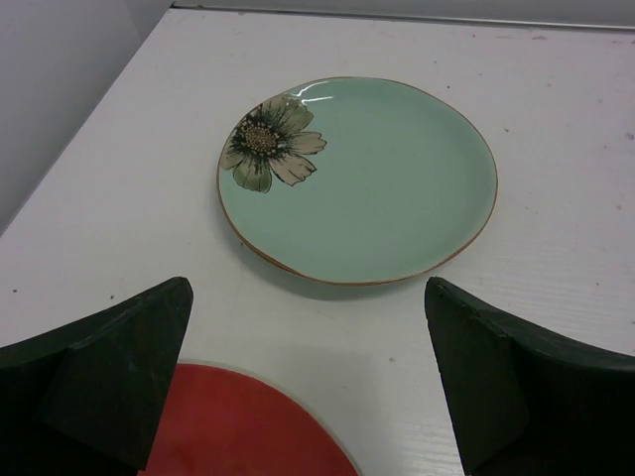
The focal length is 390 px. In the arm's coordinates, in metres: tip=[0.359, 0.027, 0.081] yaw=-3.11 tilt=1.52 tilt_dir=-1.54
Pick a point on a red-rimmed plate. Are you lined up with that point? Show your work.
Red-rimmed plate: pixel (238, 426)
Spot straight below the gripper: (311, 357)
Error right in the picture ≈ -0.036 m
Error up in the picture ≈ -0.038 m
Picture right, in the arm's axes = (cos(yaw), sin(yaw)) = (cos(-3.11), sin(-3.11)) = (-1.000, -0.032)
Picture up, in the arm's axes = (-sin(yaw), cos(yaw)) = (0.032, -1.000)
Move = error right × picture right + error up × picture up = -0.036 × (-1.000, -0.032) + (-0.038) × (0.032, -1.000) = (0.035, 0.039) m
Goal = tip + move = (0.359, 0.027) + (0.035, 0.039) = (0.394, 0.066) m
Length of the move = √(0.035² + 0.039²) = 0.052 m
Lined up (within 0.02 m)? 0.052 ≥ 0.02, so no
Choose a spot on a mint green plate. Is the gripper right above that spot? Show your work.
Mint green plate: pixel (367, 188)
Spot straight below the gripper: (311, 357)
Error right in the picture ≈ 0.041 m
Error up in the picture ≈ 0.123 m
Picture right, in the arm's axes = (cos(yaw), sin(yaw)) = (cos(-3.11), sin(-3.11)) = (-1.000, -0.032)
Picture up, in the arm's axes = (-sin(yaw), cos(yaw)) = (0.032, -1.000)
Move = error right × picture right + error up × picture up = 0.041 × (-1.000, -0.032) + 0.123 × (0.032, -1.000) = (-0.037, -0.124) m
Goal = tip + move = (0.359, 0.027) + (-0.037, -0.124) = (0.322, -0.097) m
Length of the move = √((-0.037)² + (-0.124)²) = 0.129 m
Lined up (within 0.02 m)? 0.129 ≥ 0.02, so no
